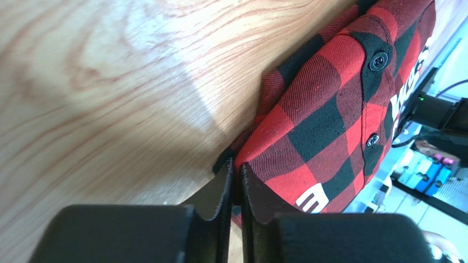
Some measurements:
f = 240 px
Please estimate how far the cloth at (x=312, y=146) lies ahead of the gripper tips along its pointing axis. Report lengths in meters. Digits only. 0.013
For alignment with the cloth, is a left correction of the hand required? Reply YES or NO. NO
